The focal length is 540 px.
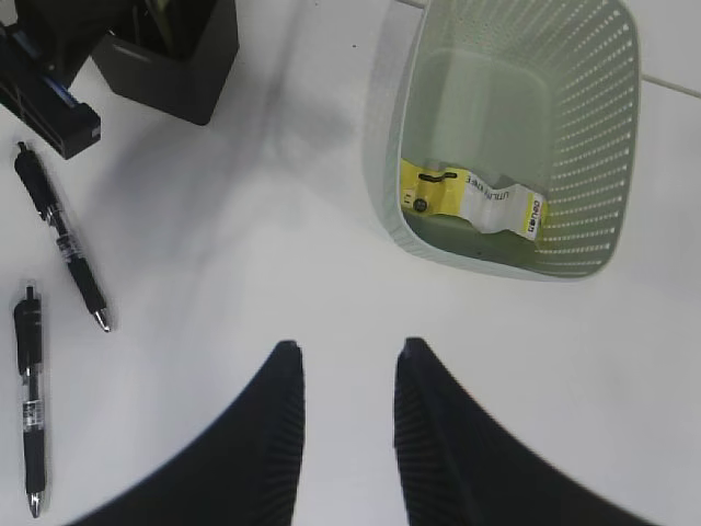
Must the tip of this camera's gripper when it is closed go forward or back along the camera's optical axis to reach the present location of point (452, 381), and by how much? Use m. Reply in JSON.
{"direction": "back", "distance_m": 0.024}

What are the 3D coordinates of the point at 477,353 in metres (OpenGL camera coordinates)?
(0.094, -0.085, -0.410)

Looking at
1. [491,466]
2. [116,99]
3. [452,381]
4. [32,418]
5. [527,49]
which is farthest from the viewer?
[527,49]

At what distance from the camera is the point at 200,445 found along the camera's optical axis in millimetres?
78

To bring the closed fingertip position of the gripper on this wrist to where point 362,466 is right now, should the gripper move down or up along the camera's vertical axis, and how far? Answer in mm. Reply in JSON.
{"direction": "down", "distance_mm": 134}

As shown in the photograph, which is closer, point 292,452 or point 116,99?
point 292,452

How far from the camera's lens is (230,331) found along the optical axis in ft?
1.266

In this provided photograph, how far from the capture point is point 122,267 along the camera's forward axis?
1.254ft

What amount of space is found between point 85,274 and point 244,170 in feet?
0.431

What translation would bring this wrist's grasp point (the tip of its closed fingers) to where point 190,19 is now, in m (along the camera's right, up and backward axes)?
(-0.094, 0.155, -0.195)

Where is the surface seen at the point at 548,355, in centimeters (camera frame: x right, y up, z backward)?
(15.1, -8.8, -41.8)

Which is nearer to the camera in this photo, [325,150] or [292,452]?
[292,452]

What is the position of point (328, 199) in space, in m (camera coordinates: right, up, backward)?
(-0.019, 0.032, -0.413)

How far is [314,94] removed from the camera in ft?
1.397

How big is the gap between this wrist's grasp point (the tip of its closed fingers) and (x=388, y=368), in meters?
0.287

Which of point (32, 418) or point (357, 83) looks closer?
point (32, 418)

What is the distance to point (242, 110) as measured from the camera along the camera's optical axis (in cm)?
41.5

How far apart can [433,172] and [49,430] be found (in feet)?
1.069

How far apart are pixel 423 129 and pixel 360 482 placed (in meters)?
0.270

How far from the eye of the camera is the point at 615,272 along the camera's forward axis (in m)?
0.439

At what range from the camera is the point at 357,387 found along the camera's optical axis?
1.287 feet

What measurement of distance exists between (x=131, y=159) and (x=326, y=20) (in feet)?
0.620

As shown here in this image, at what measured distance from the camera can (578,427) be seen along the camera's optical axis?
412mm

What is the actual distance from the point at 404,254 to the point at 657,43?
303 mm

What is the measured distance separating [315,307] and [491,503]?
0.338 meters

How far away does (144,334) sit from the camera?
14.84 inches

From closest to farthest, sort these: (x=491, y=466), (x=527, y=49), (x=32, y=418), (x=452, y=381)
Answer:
(x=491, y=466) → (x=452, y=381) → (x=32, y=418) → (x=527, y=49)
